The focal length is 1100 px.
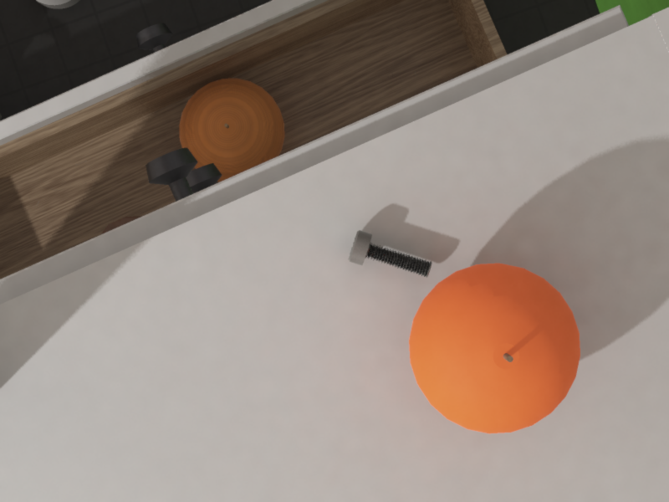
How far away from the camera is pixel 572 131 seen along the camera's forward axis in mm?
508

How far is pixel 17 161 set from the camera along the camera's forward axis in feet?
2.75

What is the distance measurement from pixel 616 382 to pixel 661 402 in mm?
23

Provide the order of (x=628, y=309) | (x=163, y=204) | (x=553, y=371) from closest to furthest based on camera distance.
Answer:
(x=553, y=371)
(x=628, y=309)
(x=163, y=204)

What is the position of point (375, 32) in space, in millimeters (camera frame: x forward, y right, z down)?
(879, 33, -175)

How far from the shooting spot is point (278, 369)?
510 mm

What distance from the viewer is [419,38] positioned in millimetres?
879

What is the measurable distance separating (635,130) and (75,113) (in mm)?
436

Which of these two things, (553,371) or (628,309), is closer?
(553,371)

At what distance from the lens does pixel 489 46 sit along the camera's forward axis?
2.623 ft

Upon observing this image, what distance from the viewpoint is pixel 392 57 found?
2.886ft

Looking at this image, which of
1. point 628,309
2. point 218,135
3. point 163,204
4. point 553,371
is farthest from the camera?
point 163,204

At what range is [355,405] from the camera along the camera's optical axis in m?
0.51

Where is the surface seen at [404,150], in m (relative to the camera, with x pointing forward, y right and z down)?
(0.508, 0.032, -0.047)

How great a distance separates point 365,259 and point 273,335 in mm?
55

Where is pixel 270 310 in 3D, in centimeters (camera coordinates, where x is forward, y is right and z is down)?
(50.9, -3.0, 2.8)

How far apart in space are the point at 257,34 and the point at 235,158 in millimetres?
91

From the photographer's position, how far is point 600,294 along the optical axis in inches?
20.06

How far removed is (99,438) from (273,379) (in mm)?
85

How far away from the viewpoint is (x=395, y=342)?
51.0 centimetres

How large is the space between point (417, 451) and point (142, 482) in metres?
0.13

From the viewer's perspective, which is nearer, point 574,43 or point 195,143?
point 574,43
